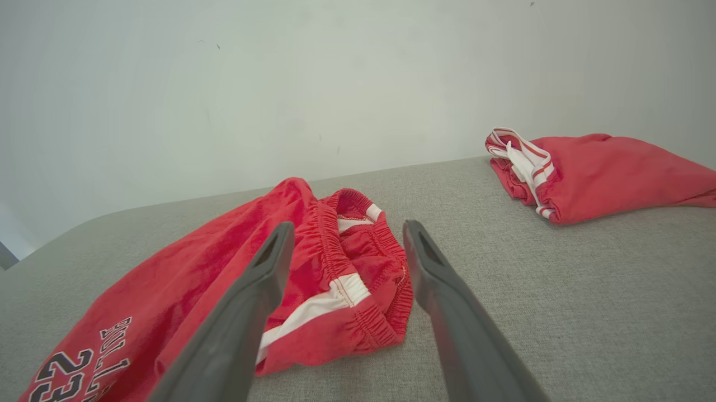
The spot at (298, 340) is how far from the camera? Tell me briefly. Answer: About 163 mm.
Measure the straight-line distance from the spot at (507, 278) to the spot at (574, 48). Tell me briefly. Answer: Close to 519 mm.
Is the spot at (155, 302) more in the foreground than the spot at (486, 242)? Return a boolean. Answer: True
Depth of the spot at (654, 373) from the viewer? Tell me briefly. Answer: Close to 141 mm.
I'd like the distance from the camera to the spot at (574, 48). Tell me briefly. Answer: About 473 mm.
